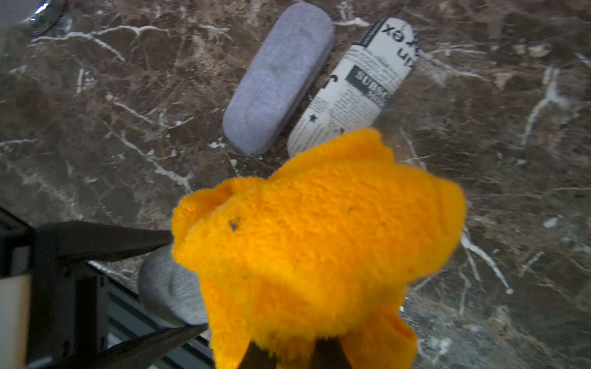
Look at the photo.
Calculate the distance from the case near <169, 287> to point <215, 22>. Reply in plain English.
Measured in 3D, the distance from the case near <169, 287> to point <215, 22> is 302 millimeters.
I want to know how far the case near <169, 287> is from the camera. Reply in plain English.
The camera's distance to the case near <169, 287> comes out to 148 millimeters.
Which object has the greater depth, point <74, 143> or point <186, 110>? Reply in plain English.
Of point <74, 143> and point <186, 110>, the more remote from the camera is point <74, 143>.
What is the distance between point <135, 108> and point <74, 143>, measured point to point? Reply in plain English.
The straight-line distance between point <135, 108> and point <74, 143> is 130 millimeters.
Please compute the straight-line distance between point <186, 110> and point <321, 19>. Reply in plain English.
The distance of point <186, 110> from point <321, 19> is about 199 millimeters.
I want to know how far point <215, 22> is from the camera. Reply in plain English.
Seen from the camera, point <215, 22> lies at a depth of 278 millimeters.
From this vantage point, how far off is point <519, 140>? Reply in plain English.
The camera sees point <519, 140> at a depth of 192 millimeters.
